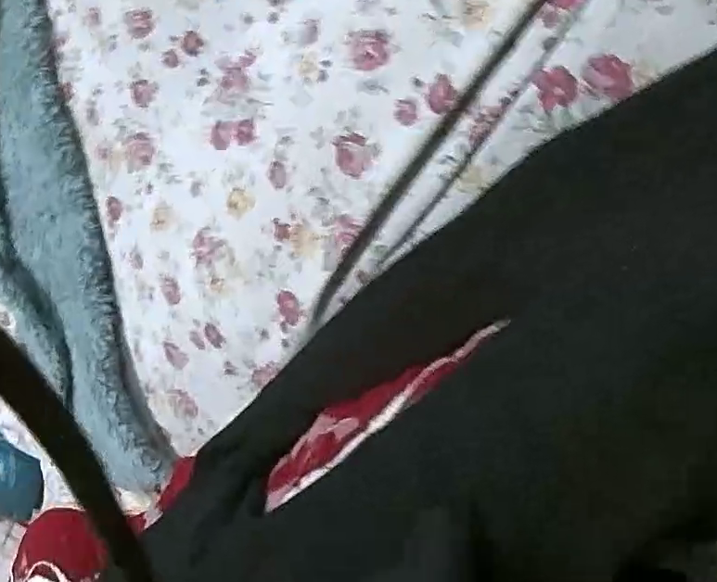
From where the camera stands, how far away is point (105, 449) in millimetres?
598

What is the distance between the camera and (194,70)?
0.402 meters

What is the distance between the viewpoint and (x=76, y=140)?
1.582 feet

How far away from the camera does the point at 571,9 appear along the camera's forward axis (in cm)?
23.8

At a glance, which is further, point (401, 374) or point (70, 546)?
point (70, 546)

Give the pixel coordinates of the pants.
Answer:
(648, 318)

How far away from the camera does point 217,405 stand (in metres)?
0.483

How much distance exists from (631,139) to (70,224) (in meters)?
0.504

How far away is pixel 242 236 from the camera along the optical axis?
0.398 m

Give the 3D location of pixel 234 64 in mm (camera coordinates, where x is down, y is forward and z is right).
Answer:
(-161, 381, -96)

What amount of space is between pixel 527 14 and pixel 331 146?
0.136 meters

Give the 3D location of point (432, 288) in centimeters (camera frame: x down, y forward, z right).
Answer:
(-0.1, 25.5, 3.3)

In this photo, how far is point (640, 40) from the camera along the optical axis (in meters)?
0.229

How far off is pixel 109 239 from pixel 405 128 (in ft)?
1.109

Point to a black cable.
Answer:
[73, 429]

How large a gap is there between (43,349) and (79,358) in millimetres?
74

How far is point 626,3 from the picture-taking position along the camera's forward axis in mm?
224

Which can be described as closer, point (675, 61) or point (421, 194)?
point (675, 61)

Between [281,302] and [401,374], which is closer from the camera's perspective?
[401,374]
